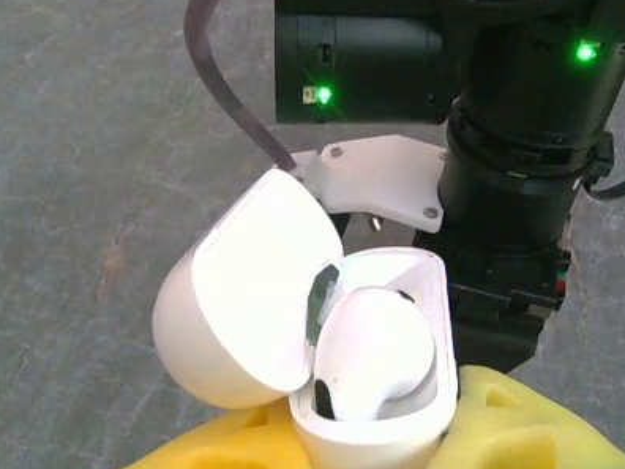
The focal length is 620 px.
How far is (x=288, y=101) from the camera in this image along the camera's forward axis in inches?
7.70

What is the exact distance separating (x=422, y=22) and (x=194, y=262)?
0.451ft

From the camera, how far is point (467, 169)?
23.5 cm

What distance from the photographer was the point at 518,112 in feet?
0.678

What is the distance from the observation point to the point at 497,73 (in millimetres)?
202

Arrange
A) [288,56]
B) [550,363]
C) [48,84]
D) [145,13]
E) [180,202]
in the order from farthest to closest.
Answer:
[145,13] > [48,84] > [180,202] > [550,363] > [288,56]

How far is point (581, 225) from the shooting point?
0.394m

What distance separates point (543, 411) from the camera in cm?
7.5

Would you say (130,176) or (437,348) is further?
(130,176)

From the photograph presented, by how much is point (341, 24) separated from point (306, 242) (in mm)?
102

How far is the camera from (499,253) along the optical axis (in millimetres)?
252

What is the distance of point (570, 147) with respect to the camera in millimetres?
213

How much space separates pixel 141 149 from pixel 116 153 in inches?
0.65

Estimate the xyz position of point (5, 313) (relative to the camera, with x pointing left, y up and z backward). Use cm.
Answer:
(16.7, -4.2, -35.6)

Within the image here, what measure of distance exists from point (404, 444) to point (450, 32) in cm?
14.4

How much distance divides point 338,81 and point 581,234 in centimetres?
26.4

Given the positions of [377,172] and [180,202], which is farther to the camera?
[180,202]

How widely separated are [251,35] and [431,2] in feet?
1.142

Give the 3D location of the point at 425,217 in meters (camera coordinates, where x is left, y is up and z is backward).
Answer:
(-0.048, 0.007, -0.261)

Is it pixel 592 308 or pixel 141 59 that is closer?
pixel 592 308

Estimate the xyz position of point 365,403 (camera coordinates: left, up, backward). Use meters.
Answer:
(-0.006, -0.020, -0.076)

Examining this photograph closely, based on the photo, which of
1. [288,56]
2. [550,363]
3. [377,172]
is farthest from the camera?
[550,363]

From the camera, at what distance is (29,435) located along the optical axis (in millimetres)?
319
